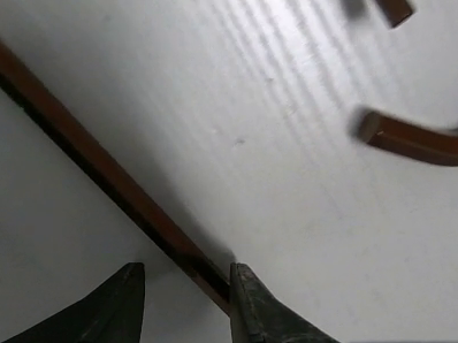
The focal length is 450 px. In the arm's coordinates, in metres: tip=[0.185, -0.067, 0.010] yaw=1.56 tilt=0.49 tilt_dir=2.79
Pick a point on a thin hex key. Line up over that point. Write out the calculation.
Thin hex key: pixel (391, 0)
Spot straight below the gripper: (183, 268)
Offset right in the image: about 0.051 m
Offset up in the image: about 0.082 m
Image right, in the arm's axes = (cos(yaw), sin(yaw)) = (cos(1.56), sin(1.56)) = (0.011, 1.000)
Image up, in the arm's axes = (-sin(yaw), cos(yaw)) = (-1.000, 0.011)
Move = offset right * image right + offset up * image up = 0.051 * (0.011, 1.000) + 0.082 * (-1.000, 0.011) = (-0.081, 0.052) m
Goal = tip + move = (0.185, -0.067) + (-0.081, 0.052) = (0.104, -0.015) m
Distance to move = sqrt((-0.081)^2 + 0.052^2) = 0.096 m
Lined up already (within 0.02 m)? 0.096 >= 0.02, so no
